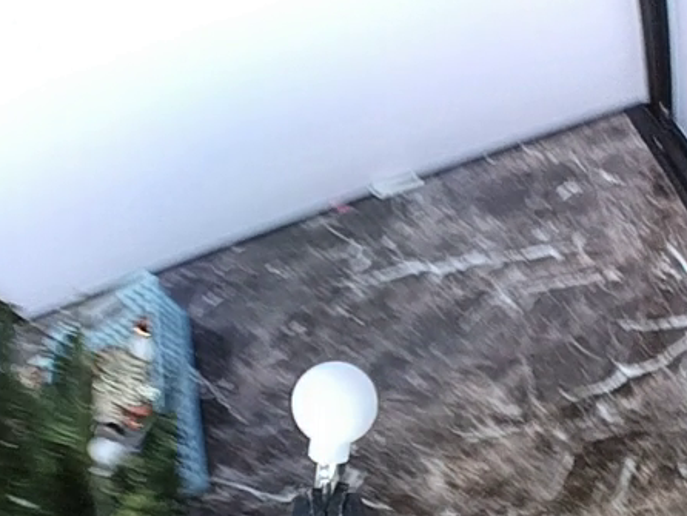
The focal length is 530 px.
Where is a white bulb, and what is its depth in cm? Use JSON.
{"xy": [335, 399], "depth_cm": 9.5}
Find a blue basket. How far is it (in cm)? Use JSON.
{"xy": [107, 316], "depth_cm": 69.5}
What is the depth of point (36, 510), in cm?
22.9
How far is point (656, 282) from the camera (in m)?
0.43
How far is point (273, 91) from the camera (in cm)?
60.9
